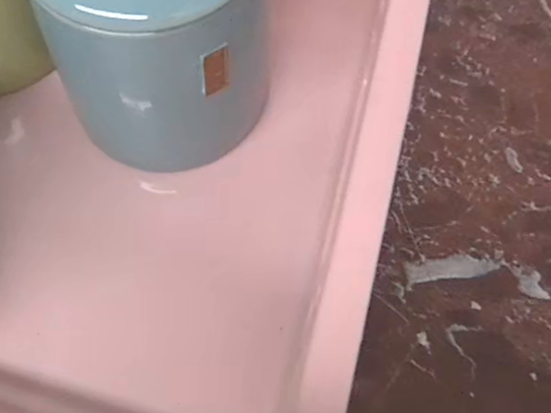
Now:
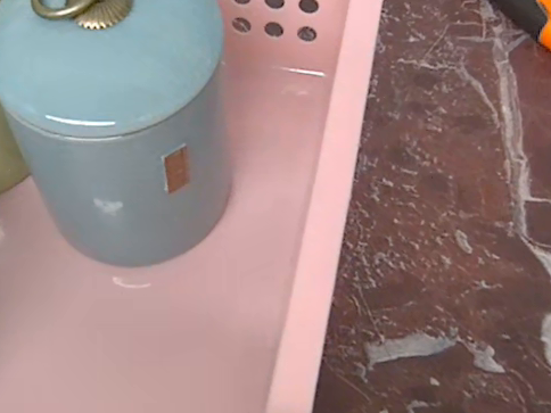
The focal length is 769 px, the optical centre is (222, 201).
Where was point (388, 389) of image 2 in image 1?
[427, 311]
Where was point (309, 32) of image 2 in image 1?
out of view
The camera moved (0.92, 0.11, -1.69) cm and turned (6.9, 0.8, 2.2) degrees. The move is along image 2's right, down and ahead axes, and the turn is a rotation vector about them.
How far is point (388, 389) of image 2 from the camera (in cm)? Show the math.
Same point in image 1: (427, 311)
Lens distortion: small, but non-square pixels can throw off triangulation
Depth by eye ≈ 27.8 cm
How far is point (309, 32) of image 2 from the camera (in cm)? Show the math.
Same point in image 1: out of view, so can't triangulate
Depth by eye ≈ 34.1 cm
